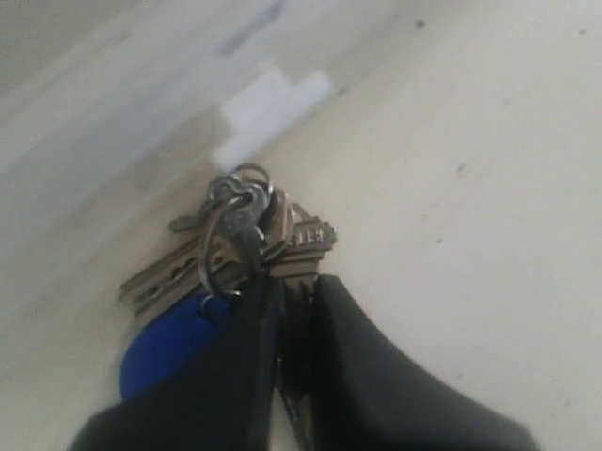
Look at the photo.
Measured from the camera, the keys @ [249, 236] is 11.8 cm away.
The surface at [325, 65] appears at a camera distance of 13.5 cm.
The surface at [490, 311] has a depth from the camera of 12.9 cm.
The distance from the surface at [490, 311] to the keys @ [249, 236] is 7.0 cm.
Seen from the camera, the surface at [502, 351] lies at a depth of 12.8 cm.
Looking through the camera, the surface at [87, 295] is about 12.7 cm away.
